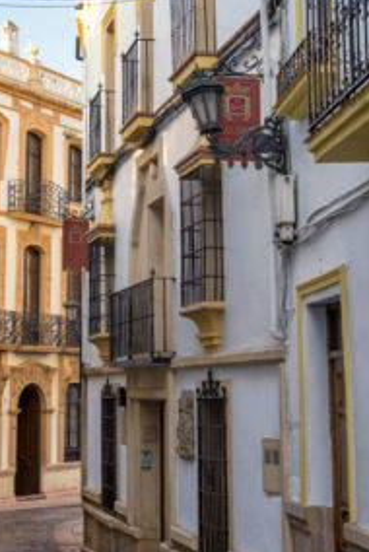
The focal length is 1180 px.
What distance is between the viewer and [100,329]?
18.9m

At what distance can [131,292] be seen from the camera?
15928 mm

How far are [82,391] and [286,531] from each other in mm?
10505

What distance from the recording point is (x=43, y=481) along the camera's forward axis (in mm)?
32462

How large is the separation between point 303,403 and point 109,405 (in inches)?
354

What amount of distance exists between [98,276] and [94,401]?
7.21ft

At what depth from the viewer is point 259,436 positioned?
11179mm

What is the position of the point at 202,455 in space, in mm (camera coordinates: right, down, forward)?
(196, 1953, 13108)

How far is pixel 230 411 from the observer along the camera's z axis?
39.6 feet

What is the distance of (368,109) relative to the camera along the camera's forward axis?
6.40m

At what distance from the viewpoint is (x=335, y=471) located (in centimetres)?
960

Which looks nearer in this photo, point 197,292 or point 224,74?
point 224,74

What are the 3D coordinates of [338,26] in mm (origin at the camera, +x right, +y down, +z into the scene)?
(943, -1524, 7193)

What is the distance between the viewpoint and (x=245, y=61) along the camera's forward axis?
1170cm

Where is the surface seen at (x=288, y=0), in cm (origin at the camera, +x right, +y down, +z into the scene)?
(90, -238, 1017)

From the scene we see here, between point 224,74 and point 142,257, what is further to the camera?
point 142,257

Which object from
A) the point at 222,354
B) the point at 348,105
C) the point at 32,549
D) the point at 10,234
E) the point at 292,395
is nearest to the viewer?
the point at 348,105

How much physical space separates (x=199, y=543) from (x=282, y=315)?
12.5ft

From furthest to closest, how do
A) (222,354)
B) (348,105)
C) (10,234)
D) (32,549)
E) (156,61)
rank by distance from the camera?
(10,234), (32,549), (156,61), (222,354), (348,105)

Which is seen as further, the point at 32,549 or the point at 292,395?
the point at 32,549

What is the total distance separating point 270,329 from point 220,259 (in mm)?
2018

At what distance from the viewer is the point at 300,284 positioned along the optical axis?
9.94 m

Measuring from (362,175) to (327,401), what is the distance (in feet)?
7.64
